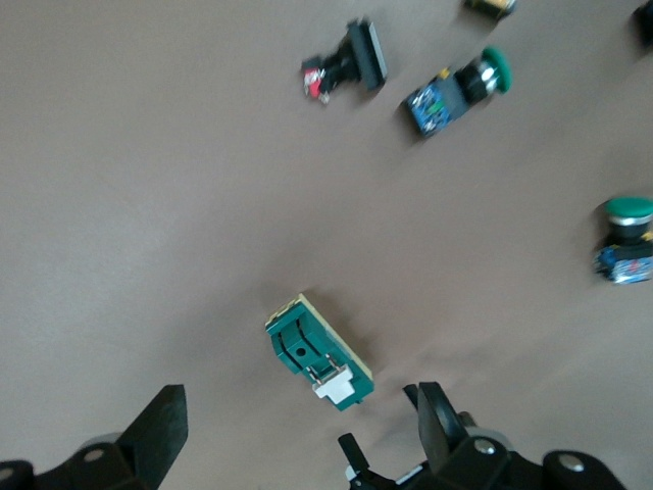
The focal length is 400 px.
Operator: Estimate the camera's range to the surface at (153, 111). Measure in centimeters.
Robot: 32.8cm
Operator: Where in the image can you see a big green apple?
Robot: not in frame
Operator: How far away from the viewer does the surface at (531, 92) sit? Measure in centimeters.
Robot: 33.2cm
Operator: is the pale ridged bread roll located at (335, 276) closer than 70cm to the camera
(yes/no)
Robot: no pale ridged bread roll visible
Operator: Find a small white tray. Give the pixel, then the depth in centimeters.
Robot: not in this picture
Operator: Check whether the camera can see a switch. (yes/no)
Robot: yes
